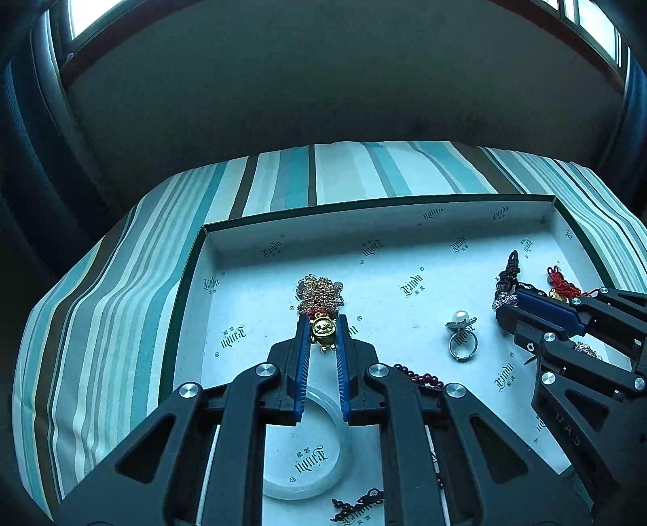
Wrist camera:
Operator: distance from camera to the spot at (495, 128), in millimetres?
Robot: Approximately 507 mm
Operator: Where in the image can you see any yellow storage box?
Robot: Not visible
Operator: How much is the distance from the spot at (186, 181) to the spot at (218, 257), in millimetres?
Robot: Approximately 221 mm
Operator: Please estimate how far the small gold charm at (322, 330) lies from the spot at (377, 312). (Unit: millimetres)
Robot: Approximately 46 mm
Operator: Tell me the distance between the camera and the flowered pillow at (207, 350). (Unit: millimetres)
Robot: Can't see any flowered pillow
